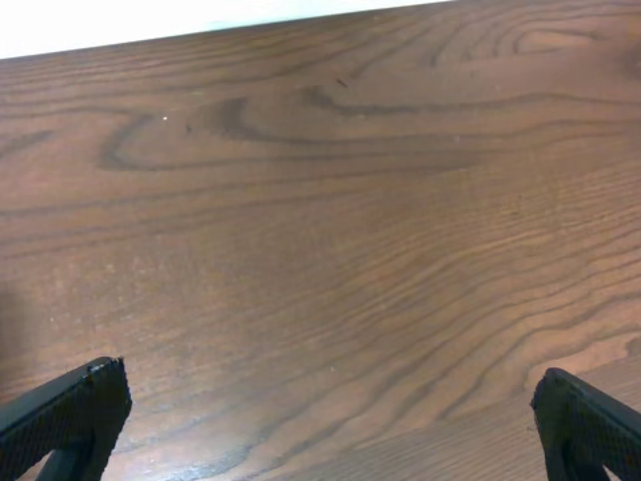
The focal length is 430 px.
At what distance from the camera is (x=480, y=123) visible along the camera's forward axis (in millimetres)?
384

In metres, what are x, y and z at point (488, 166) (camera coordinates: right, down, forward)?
(0.147, -0.065, 0.377)

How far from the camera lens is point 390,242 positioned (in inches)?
13.89

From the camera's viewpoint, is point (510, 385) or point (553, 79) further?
point (553, 79)

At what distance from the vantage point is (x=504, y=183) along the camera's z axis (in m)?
0.38

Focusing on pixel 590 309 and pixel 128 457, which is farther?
pixel 590 309

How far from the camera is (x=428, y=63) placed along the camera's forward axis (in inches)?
15.23

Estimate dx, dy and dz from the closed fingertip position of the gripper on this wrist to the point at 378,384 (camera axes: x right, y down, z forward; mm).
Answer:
(43, 76, 237)

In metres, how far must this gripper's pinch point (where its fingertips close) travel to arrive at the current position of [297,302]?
0.24

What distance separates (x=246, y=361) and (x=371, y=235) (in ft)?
0.45

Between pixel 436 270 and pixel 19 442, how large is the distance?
12.59 inches

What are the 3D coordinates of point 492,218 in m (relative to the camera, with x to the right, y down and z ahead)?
(0.148, -0.019, 0.370)

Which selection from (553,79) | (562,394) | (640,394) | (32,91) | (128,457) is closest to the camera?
(562,394)

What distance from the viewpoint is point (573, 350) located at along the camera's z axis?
0.36 meters

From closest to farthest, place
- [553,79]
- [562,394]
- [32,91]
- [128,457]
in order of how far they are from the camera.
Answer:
1. [562,394]
2. [128,457]
3. [32,91]
4. [553,79]

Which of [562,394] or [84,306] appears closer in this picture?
[562,394]

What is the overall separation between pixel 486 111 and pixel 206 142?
24.7 centimetres

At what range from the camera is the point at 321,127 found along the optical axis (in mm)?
362

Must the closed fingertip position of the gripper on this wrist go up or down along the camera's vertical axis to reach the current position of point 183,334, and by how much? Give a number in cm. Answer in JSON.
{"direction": "down", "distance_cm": 3.4}

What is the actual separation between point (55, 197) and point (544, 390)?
1.123 ft

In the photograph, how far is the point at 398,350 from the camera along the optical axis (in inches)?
13.33

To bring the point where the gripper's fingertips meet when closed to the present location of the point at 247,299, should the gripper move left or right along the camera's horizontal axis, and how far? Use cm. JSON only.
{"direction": "left", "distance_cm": 5.6}

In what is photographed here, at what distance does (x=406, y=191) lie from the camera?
36.3 centimetres

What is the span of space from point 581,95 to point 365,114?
21.6 centimetres

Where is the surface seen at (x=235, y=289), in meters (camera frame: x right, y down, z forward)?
(-0.064, 0.037, 0.330)

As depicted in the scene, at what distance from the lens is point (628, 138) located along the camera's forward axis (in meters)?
0.41

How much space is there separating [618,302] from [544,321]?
2.99 inches
